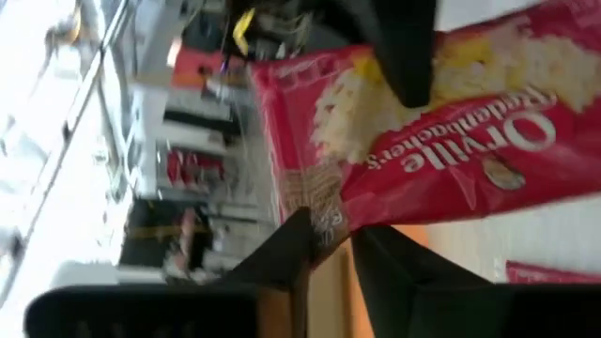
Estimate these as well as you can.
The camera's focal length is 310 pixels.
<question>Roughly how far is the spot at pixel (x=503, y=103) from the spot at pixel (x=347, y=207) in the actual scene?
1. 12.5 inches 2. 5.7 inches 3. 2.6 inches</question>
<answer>3.</answer>
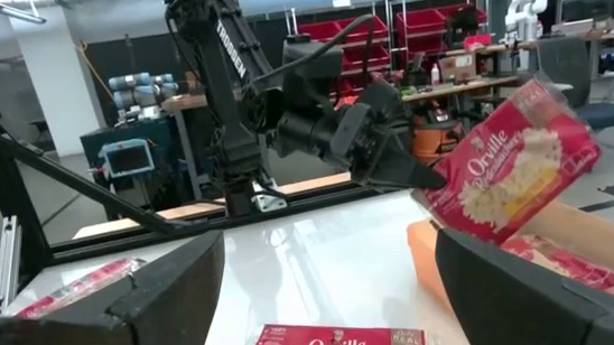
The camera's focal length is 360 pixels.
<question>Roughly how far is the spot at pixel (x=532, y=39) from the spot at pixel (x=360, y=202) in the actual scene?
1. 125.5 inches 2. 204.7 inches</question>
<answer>1.</answer>
